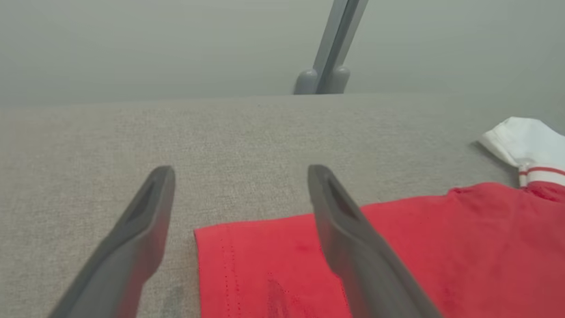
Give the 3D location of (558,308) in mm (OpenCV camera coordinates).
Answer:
(150, 82, 192)

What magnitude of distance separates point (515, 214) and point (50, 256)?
28.0cm

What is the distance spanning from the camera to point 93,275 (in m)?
0.07

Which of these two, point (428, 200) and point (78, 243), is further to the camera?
point (428, 200)

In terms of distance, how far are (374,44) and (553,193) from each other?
48.4 cm

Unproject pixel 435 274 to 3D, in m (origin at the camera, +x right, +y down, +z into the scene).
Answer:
(0.082, 0.062, 0.190)

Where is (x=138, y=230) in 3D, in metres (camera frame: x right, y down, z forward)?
(-0.035, 0.018, 0.080)

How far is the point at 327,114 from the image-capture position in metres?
0.32

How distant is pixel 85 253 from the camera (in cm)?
16.7

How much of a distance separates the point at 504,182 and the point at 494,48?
65.2cm

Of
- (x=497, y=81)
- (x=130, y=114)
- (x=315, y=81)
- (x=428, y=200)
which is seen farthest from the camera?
(x=497, y=81)

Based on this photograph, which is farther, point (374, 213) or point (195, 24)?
point (195, 24)

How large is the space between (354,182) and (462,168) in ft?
0.34

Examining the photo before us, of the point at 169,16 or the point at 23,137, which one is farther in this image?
the point at 169,16

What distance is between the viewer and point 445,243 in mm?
206

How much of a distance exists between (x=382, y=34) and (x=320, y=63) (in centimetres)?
13.4

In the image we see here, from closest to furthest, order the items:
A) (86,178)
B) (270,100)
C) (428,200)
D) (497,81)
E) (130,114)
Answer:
(86,178) → (428,200) → (130,114) → (270,100) → (497,81)

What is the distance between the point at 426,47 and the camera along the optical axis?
722 millimetres

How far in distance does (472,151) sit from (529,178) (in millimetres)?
49

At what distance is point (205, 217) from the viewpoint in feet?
0.65

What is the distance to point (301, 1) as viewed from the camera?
54.5cm

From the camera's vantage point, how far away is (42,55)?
43.9 centimetres

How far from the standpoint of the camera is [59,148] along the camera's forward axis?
22.0 centimetres
